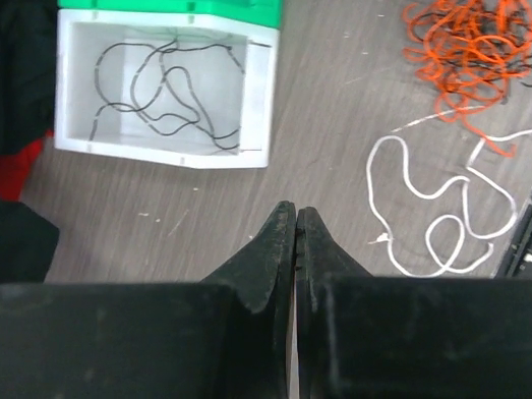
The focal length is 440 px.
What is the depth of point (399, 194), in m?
0.394
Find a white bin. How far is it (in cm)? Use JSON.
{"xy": [162, 119], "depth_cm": 43.6}
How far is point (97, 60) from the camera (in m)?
0.406
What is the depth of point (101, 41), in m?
0.406
